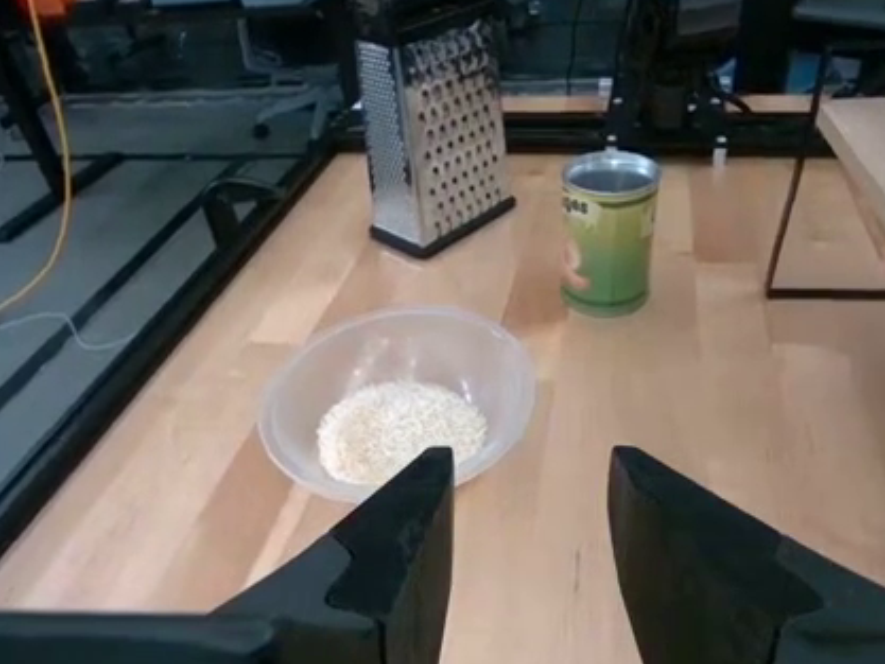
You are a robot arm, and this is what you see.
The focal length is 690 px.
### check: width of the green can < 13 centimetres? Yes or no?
Yes.

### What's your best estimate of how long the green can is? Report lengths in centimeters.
11.7

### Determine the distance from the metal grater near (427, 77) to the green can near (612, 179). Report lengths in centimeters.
16.5

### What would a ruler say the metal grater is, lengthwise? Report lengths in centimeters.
17.3

